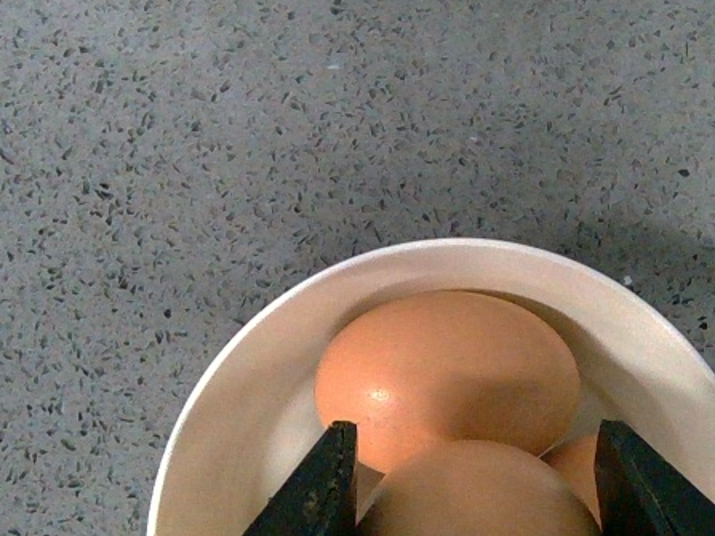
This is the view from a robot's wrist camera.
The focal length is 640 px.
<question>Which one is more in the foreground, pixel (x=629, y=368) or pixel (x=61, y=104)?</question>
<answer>pixel (x=629, y=368)</answer>
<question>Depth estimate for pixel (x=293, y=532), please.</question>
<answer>7.3 centimetres</answer>
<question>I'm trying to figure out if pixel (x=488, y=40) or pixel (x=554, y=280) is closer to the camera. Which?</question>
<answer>pixel (x=554, y=280)</answer>
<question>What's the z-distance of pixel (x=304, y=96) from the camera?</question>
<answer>18.0 centimetres</answer>
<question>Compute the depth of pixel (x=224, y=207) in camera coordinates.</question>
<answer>17.6 centimetres</answer>
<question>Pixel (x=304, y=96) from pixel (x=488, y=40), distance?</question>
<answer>5.4 centimetres</answer>
